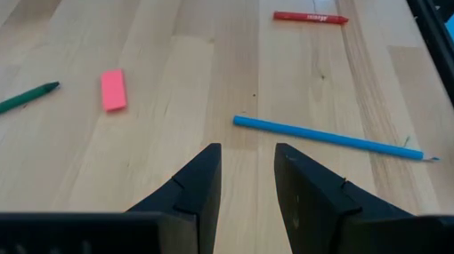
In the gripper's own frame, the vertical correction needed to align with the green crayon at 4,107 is 0.029 meters down.
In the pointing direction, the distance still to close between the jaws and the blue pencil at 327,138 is 0.125 meters.
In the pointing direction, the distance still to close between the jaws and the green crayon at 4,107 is 0.141 meters.
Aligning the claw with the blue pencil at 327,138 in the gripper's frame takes 0.077 meters right and 0.052 meters down.
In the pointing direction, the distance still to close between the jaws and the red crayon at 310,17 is 0.251 meters.
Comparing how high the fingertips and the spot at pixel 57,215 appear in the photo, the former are higher.
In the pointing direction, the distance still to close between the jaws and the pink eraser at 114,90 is 0.159 meters.
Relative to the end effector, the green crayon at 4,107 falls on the left.
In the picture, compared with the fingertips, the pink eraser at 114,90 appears higher.
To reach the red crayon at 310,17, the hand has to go right.
